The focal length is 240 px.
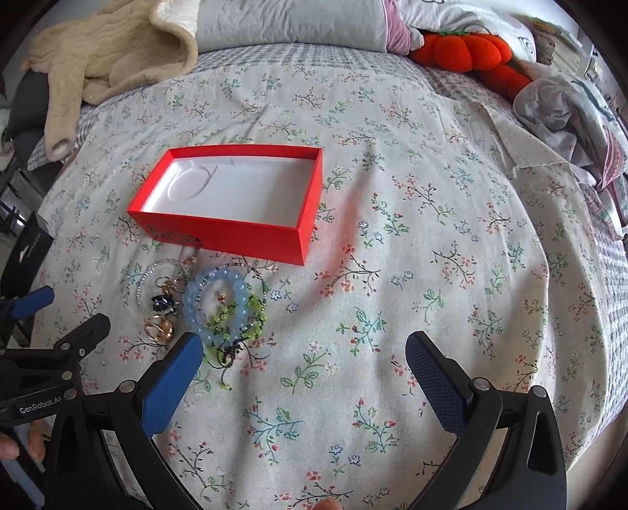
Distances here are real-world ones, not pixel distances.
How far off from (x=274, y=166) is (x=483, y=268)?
24.3 centimetres

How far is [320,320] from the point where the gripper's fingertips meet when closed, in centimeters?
6.5

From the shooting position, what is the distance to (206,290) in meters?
0.206

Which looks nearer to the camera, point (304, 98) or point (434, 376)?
point (434, 376)

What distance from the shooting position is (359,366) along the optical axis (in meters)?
0.181

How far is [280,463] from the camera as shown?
0.140 m

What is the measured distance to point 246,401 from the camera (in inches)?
6.40

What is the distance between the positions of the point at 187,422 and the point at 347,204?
259 mm

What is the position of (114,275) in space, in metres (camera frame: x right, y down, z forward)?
(-0.231, 0.012, 0.222)

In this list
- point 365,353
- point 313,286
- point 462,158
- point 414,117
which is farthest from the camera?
point 414,117

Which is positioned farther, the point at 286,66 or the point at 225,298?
the point at 286,66

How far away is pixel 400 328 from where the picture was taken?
0.193 meters

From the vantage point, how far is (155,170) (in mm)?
214

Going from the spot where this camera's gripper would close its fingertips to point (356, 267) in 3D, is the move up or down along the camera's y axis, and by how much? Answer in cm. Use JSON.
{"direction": "up", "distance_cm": 3.5}

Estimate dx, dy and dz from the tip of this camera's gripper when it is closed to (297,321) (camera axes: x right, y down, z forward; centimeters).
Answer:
(-0.9, 1.0, 6.5)

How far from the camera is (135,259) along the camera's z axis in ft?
0.748

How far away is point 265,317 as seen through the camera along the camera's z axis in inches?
7.74

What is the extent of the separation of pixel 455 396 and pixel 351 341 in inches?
5.23

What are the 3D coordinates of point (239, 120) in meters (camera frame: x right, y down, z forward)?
(-0.116, -0.248, 0.349)

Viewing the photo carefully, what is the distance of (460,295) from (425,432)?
0.133 m

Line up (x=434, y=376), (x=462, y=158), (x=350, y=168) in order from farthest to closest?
(x=462, y=158) → (x=350, y=168) → (x=434, y=376)

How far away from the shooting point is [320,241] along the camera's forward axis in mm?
231

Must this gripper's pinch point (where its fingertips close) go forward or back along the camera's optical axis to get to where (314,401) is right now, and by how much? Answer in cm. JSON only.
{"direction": "forward", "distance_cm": 3.4}

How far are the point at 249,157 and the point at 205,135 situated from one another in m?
0.177

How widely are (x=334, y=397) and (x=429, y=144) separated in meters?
0.377

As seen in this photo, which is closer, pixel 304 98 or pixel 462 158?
pixel 462 158

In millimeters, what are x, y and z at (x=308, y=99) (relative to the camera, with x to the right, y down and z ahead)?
(2, -300, 361)
